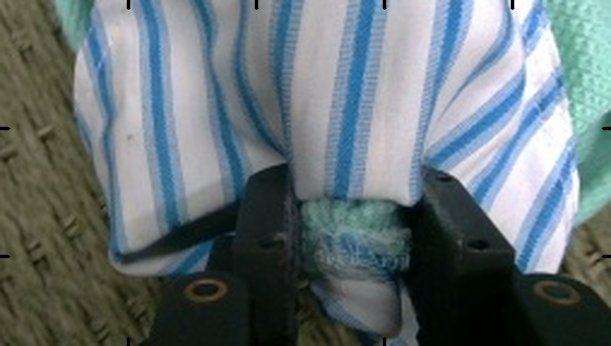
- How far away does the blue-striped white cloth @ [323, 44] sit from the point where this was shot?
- About 8.5cm.
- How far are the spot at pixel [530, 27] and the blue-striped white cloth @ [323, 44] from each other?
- About 4.0cm.
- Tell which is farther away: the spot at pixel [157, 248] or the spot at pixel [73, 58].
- The spot at pixel [73, 58].
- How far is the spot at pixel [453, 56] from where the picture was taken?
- About 8.7cm.
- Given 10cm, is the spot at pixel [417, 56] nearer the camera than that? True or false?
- True.
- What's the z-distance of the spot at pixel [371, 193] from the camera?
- About 8.7cm.
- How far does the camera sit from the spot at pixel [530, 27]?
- About 9.5cm.
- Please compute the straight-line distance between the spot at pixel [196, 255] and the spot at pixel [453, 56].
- About 5.9cm.
